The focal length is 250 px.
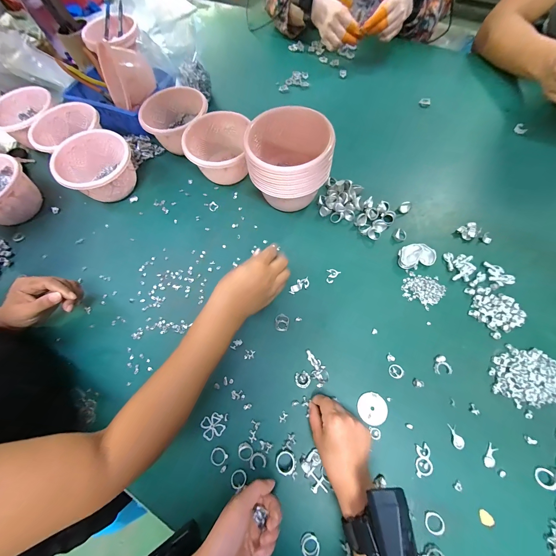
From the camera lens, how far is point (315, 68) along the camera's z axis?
2.257 feet

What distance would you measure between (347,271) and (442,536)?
379 millimetres

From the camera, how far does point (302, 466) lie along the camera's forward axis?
346mm

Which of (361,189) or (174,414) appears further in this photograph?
(361,189)

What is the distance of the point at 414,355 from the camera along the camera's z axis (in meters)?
0.395

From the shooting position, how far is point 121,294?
18.72 inches

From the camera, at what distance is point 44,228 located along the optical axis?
54.4cm

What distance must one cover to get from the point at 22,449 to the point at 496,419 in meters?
0.577

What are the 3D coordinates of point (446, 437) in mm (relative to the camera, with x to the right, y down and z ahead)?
(239, 227, 349)

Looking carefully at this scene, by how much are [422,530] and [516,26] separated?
1010 mm

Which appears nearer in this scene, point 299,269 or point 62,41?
point 299,269

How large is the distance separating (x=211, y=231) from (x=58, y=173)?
0.326 meters

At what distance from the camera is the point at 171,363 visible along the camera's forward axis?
0.313 metres

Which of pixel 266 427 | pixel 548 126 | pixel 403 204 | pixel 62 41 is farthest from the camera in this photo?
pixel 62 41

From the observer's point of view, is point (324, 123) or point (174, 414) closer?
point (174, 414)

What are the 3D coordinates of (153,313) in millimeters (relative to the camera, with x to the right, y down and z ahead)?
(-229, 65, 454)

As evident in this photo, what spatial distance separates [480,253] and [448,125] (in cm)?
37.9

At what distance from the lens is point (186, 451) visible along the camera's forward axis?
1.190ft

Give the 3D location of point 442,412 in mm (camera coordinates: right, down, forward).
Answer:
(244, 198, 363)

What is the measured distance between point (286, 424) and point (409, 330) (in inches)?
9.84

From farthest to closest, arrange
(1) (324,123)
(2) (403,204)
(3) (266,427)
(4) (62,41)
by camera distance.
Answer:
1. (4) (62,41)
2. (2) (403,204)
3. (1) (324,123)
4. (3) (266,427)

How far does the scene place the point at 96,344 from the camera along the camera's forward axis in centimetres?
44.0

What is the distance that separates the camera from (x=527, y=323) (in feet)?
1.338
